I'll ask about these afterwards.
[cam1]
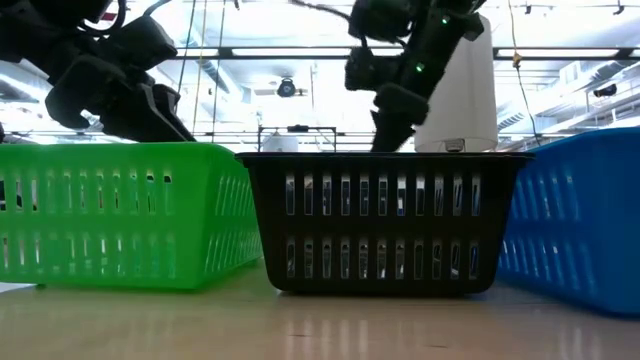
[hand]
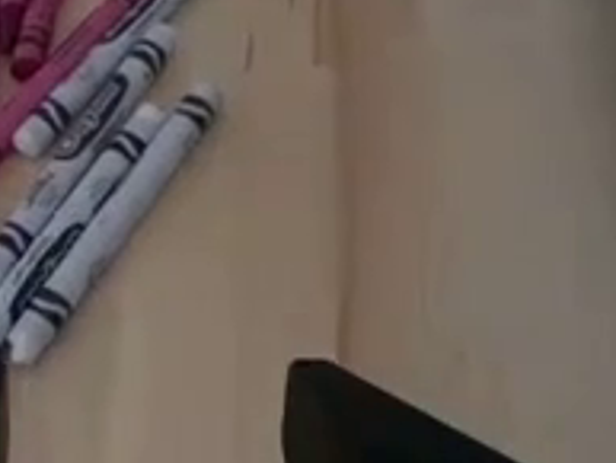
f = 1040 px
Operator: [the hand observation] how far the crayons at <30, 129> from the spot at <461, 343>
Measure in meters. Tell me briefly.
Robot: My estimate is 0.112 m.
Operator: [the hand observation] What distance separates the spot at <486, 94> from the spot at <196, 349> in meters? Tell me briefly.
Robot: It comes to 0.091 m.
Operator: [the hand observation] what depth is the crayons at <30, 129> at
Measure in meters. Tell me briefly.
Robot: Roughly 0.249 m.
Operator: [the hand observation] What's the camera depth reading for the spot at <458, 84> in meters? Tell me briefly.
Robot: Close to 0.256 m.
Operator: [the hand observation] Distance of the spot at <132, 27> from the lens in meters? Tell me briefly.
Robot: Close to 0.265 m.
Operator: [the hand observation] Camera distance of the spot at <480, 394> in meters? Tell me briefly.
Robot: I'd estimate 0.216 m.
